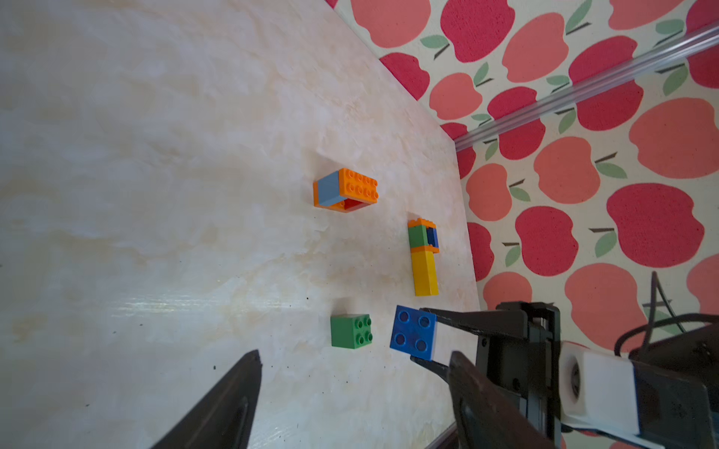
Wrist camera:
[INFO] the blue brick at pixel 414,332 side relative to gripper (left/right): Right
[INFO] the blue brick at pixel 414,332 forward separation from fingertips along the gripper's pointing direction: 7.1 cm
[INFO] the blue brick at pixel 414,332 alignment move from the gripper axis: Right by 4.5 cm, down by 6.9 cm
